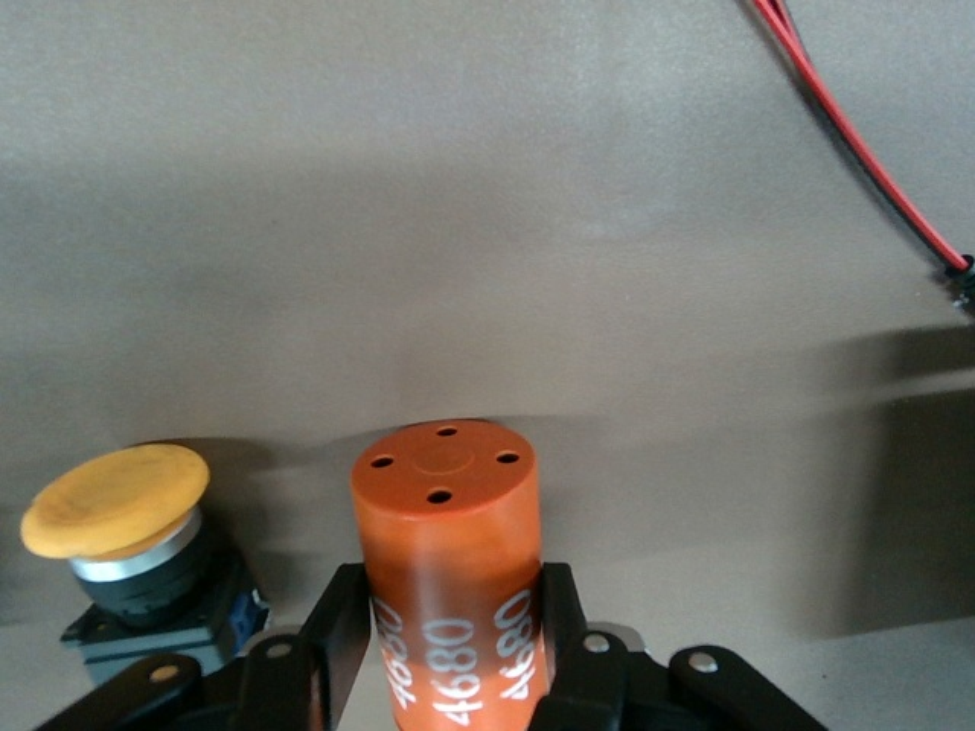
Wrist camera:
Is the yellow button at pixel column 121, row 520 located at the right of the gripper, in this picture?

Nope.

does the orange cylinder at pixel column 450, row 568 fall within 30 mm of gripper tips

Nope.

